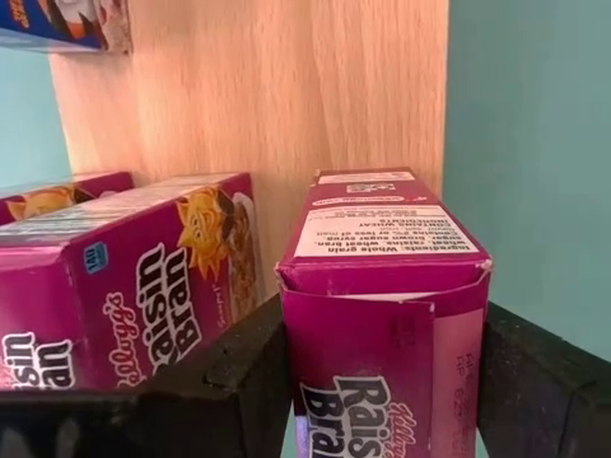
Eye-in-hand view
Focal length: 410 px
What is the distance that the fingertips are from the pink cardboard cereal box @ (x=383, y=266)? 3.6 cm
